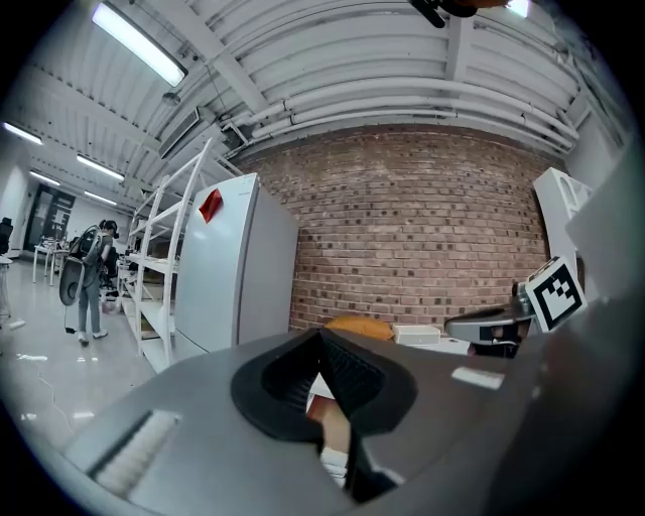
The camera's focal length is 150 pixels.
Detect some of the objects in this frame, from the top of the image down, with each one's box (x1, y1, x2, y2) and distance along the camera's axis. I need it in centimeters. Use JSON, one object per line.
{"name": "white refrigerator", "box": [173, 173, 298, 361], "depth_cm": 54.6}
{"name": "red cloth", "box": [199, 188, 222, 224], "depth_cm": 63.2}
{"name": "white box", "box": [392, 325, 440, 346], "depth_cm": 66.8}

